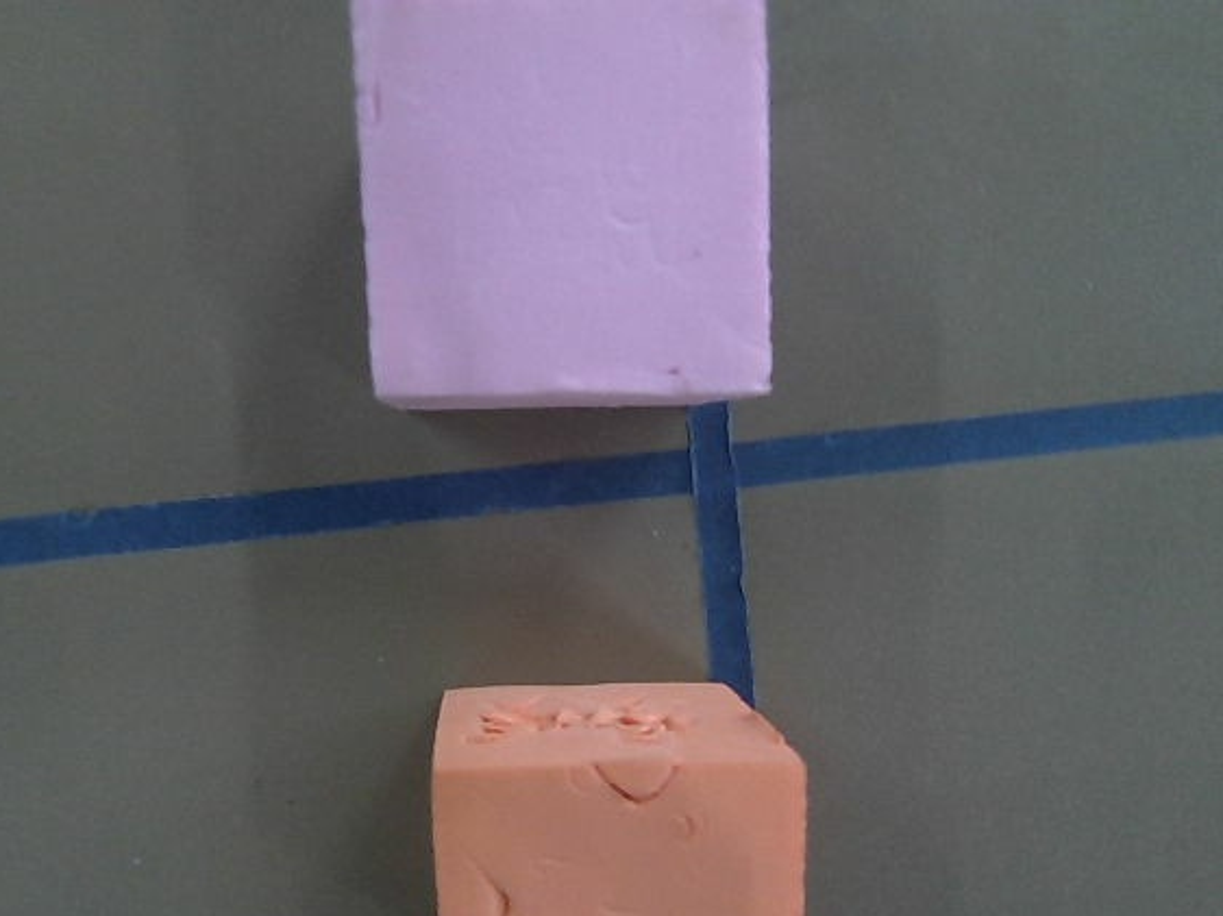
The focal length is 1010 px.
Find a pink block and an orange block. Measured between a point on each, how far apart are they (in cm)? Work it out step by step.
Pink block: at (556, 196), depth ≈ 15.1 cm
Orange block: at (616, 873), depth ≈ 15.9 cm
Difference across the image ≈ 10.5 cm
Depth difference = 15.9 − 15.1 = 0.8 cm
Distance = √(difference across the image² + depth difference²) = √(10.5² + 0.8²) = 10.5 cm
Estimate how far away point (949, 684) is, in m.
0.224
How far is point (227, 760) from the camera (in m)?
0.213
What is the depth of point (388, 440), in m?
0.209
